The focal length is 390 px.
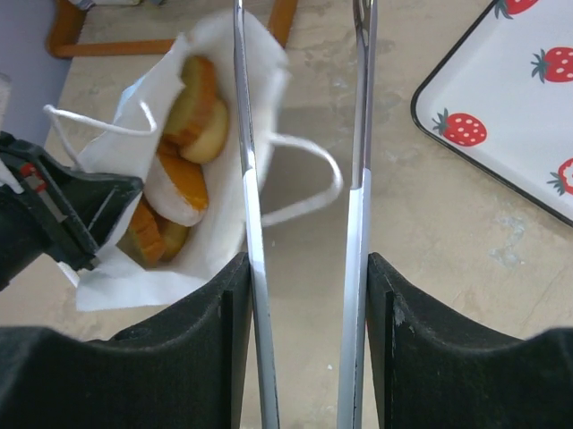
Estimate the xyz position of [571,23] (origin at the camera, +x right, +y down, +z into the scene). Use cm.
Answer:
(33.2, -22.3, 42.4)

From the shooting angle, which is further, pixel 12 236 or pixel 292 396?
pixel 292 396

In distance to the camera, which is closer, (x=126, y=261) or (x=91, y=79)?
(x=126, y=261)

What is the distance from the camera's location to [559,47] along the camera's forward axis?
0.422m

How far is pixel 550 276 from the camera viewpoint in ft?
1.221

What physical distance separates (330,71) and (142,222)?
0.318 meters

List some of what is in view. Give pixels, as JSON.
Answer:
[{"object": "fake bread", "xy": [183, 170]}]

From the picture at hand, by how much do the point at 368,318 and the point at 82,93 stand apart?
29.37 inches

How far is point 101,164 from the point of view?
32.8 centimetres

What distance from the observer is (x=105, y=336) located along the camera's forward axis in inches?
22.04

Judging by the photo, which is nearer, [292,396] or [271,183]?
[292,396]

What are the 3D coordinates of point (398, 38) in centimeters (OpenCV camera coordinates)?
(15.0, -23.5, 50.7)

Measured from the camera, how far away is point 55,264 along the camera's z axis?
2.075 feet

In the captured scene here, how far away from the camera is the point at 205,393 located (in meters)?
0.079

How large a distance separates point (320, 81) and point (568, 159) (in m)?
0.319

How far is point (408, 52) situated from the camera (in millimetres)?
497

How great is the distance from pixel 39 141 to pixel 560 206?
84.7 cm

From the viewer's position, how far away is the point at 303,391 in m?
0.438
